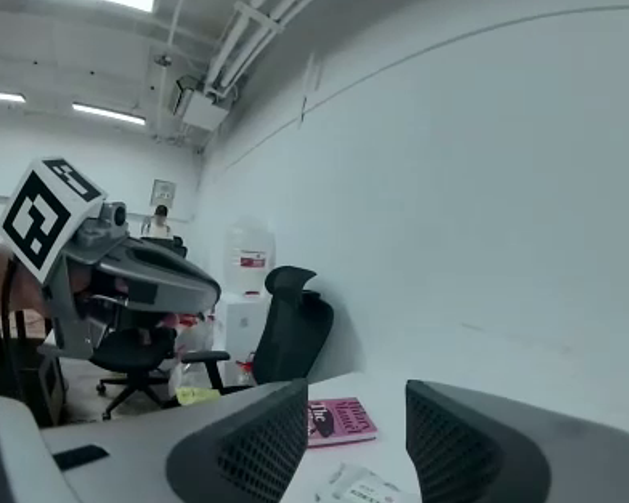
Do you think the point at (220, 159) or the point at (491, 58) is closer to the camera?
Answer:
The point at (491, 58)
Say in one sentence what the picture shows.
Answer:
The picture shows a gripper's view over a white table with a pink book and a packet, in a room with office chairs and a second gripper-like device at the left.
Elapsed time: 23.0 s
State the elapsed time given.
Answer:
The elapsed time is 23.0 s.
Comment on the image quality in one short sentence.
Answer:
The image is evenly lit but somewhat soft, with wide-angle distortion.
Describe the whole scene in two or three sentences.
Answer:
A gripper's two dark, textured fingers reach over a white table that holds a pink book and a white packet with printing on it. To the left, another grey gripper-like device with a black-and-white marker cube is being held up, with black office chairs behind it. A large pale wall fills the right side, and a person is visible in the far background.
